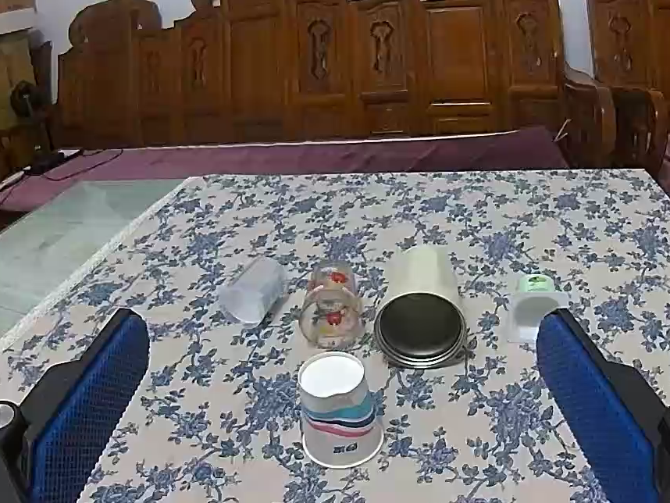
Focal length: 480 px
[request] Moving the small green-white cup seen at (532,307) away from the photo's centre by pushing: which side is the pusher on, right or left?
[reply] left
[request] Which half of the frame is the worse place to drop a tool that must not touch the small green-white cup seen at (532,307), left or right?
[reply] right
